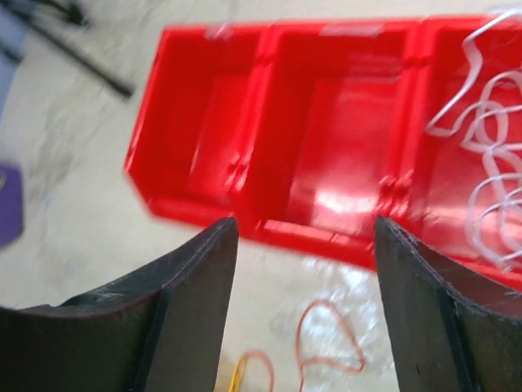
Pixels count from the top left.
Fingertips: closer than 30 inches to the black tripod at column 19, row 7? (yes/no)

yes

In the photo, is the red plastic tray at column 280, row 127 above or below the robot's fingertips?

above

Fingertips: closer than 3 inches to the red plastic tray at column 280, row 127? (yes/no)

no

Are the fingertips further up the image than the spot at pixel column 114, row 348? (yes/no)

yes

